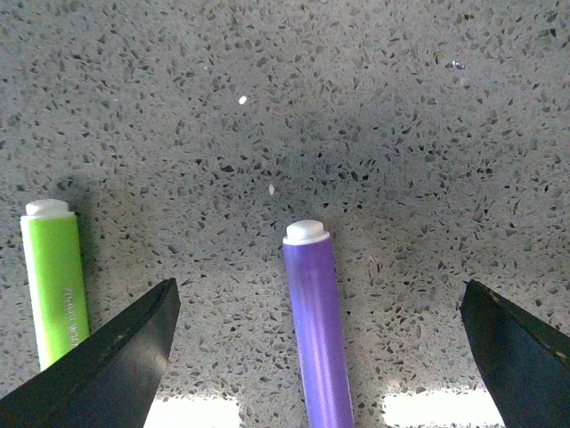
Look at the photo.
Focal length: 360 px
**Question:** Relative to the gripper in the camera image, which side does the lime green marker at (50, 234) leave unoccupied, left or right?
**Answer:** Right.

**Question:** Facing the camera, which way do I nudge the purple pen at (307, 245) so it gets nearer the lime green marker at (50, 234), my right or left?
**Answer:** Right.

